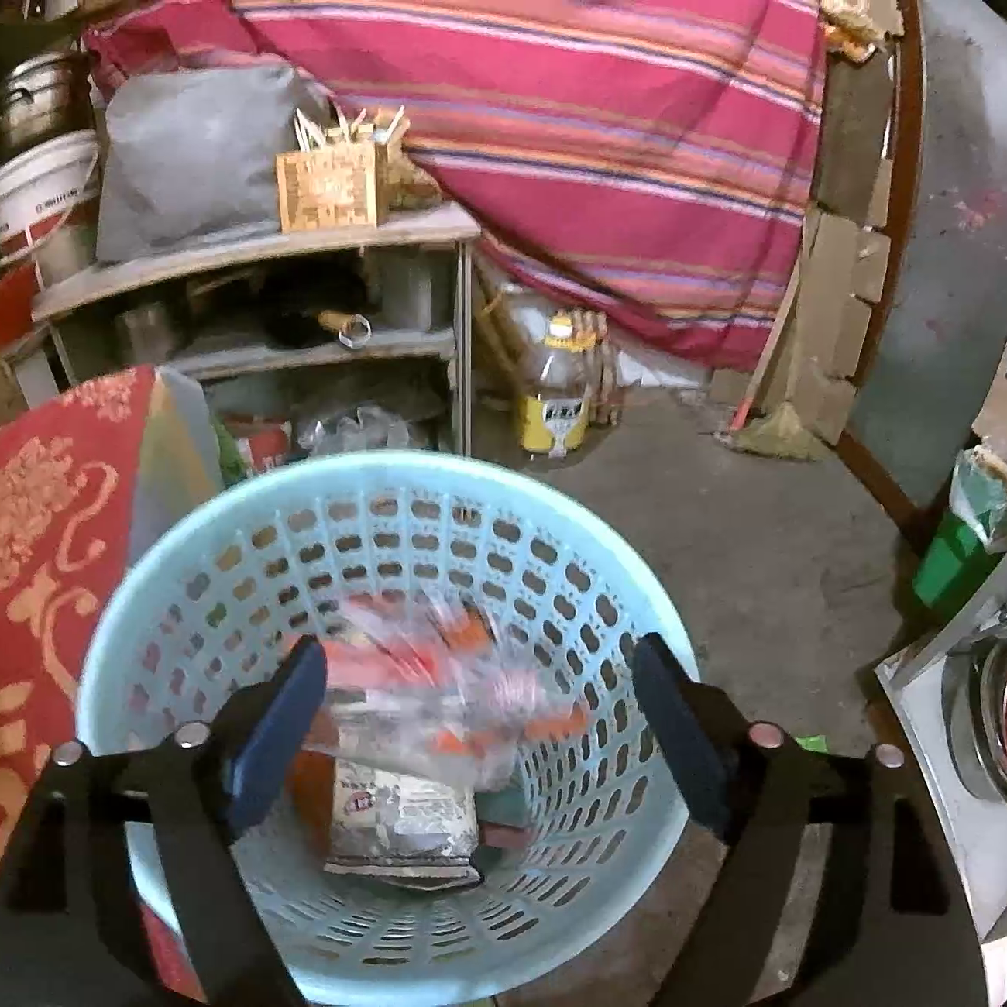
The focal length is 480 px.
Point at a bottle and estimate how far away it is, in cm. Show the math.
Pixel: (554, 410)
Opposite edges: (550, 458), (562, 311)
Apparent span = √((562 - 550)² + (458 - 311)²) = 147 px
True span ≈ 31.8 cm
Distance = focal length × true span / apparent span = 480 × 31.8 / 147 = 103.8 cm
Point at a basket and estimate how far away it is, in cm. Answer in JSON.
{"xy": [262, 564], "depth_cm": 24.5}
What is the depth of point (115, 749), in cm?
12.8
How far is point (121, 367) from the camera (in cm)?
70.9
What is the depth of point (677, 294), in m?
1.057
